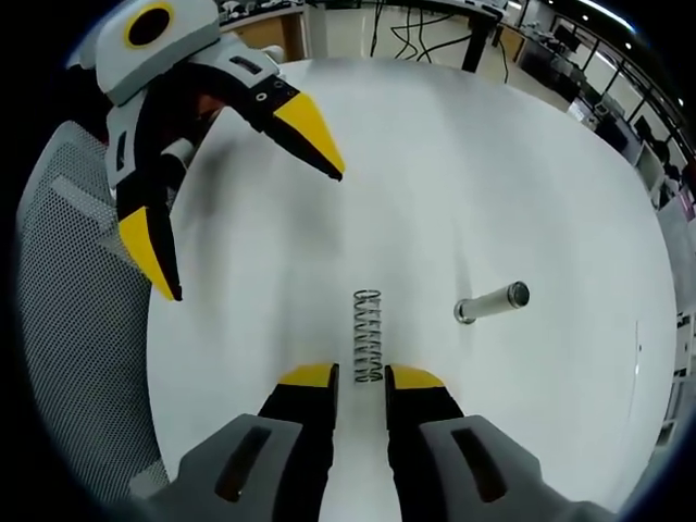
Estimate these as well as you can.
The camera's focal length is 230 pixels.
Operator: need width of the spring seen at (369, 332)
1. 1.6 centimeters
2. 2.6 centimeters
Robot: 1. 1.6 centimeters
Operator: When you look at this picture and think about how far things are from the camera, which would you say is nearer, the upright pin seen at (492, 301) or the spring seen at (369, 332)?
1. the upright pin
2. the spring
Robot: 1. the upright pin
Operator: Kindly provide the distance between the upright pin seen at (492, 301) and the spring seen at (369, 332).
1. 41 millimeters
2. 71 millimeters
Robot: 2. 71 millimeters
